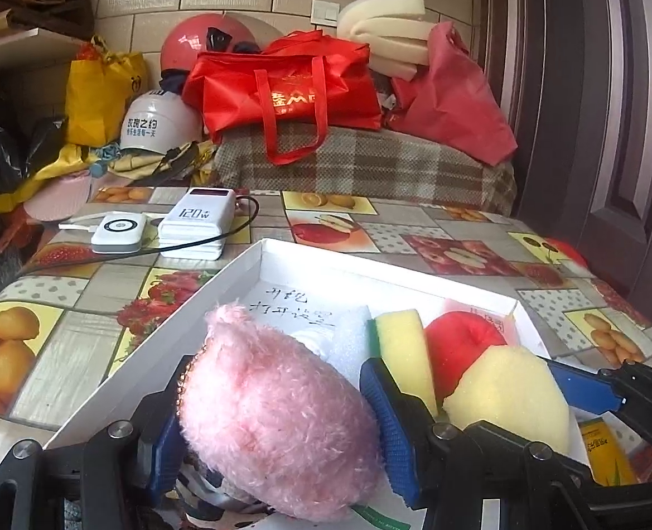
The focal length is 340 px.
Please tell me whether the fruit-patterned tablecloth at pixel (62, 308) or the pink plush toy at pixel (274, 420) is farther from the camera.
fruit-patterned tablecloth
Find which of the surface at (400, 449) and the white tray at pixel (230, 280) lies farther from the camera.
white tray at pixel (230, 280)
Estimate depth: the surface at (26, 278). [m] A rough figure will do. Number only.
0.24
